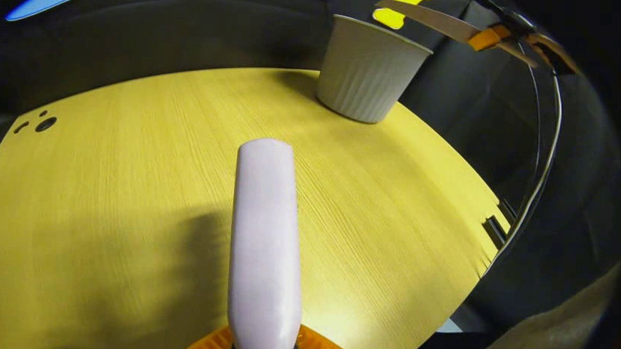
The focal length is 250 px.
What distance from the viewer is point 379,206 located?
1.142 feet

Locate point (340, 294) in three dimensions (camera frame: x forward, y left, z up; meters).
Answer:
(0.231, -0.039, -0.144)

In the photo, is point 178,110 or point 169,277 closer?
point 169,277

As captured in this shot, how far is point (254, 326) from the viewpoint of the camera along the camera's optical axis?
0.09m

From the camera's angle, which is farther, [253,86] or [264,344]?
[253,86]

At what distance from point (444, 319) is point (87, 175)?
0.55m

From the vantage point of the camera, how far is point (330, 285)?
235mm

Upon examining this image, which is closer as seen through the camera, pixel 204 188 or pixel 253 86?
pixel 204 188

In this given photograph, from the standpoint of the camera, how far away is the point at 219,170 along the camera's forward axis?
30.1 centimetres

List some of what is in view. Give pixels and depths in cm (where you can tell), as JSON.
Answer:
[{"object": "cable", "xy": [545, 176]}, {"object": "yellow tabletop", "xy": [96, 227], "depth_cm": 18.5}, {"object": "pale lilac broom", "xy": [266, 242], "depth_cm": 11.5}, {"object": "white ribbed garbage bin", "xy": [367, 72], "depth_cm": 42.3}]

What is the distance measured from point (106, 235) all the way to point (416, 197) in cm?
46.0

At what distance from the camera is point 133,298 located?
0.15 metres

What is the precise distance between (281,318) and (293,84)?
583 millimetres

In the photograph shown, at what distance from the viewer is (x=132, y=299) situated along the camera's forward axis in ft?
0.50

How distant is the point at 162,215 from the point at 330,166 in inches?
9.87

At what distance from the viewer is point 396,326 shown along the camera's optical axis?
22.0cm

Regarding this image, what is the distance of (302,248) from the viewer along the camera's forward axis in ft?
0.85

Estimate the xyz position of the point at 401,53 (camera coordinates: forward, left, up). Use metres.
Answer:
(0.365, -0.175, 0.254)
